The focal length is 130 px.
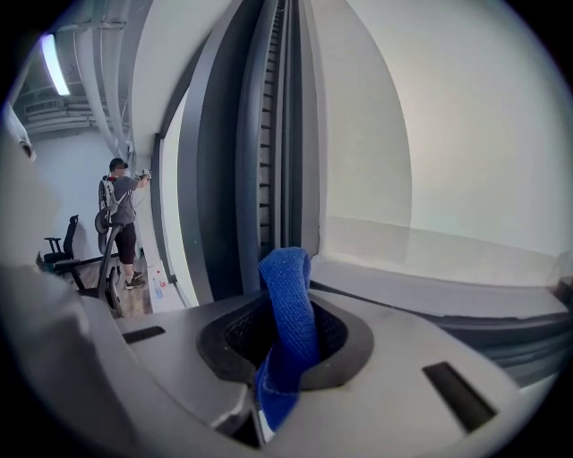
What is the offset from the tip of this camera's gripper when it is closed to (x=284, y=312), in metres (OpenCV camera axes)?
(0.005, -0.006, -0.042)

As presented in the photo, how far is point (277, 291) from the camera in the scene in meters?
0.074

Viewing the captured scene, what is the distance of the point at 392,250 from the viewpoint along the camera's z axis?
0.362ft

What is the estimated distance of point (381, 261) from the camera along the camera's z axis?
0.117 m

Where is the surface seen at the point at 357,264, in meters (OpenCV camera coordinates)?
(0.073, 0.041, 0.131)

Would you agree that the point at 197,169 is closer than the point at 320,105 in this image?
Yes

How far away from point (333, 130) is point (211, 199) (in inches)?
5.46

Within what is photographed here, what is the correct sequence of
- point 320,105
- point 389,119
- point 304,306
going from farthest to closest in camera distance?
point 320,105 > point 389,119 > point 304,306

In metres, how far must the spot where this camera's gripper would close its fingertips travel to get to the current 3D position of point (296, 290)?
0.043

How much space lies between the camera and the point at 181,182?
0.110m

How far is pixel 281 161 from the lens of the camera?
9.7cm

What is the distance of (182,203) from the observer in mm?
114

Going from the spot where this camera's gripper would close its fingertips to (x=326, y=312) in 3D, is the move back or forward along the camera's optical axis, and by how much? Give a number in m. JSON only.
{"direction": "back", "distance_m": 0.044}

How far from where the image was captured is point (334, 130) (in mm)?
123

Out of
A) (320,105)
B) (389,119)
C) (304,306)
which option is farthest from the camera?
(320,105)

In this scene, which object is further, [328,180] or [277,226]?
[328,180]

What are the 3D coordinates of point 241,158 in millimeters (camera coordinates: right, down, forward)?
(-34, -49, 90)

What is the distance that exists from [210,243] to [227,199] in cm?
3.7

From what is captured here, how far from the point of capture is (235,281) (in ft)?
0.368

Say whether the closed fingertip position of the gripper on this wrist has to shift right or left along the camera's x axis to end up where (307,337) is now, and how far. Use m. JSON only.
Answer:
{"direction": "right", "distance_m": 0.017}

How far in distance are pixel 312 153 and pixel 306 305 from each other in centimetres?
11.6

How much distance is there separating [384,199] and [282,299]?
0.121 m

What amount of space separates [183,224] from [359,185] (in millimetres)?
181

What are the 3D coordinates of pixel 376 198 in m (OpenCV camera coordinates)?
(0.084, -0.026, 0.114)

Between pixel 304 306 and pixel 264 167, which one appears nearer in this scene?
pixel 304 306

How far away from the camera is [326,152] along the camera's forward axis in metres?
0.131

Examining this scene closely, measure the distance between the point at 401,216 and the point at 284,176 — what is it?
111 mm
